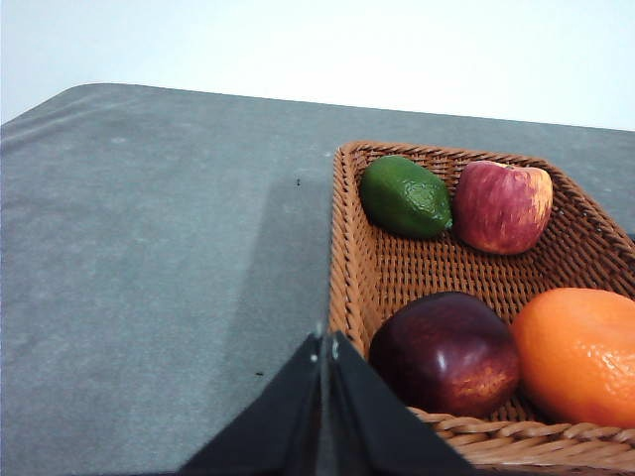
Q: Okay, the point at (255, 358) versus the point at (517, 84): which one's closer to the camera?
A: point at (255, 358)
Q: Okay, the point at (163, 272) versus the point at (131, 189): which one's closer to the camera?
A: point at (163, 272)
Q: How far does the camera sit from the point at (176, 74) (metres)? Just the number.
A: 0.689
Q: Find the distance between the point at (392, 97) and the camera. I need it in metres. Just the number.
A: 0.703
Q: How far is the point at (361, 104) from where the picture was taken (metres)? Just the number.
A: 0.709
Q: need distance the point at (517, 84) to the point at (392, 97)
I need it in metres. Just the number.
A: 0.189
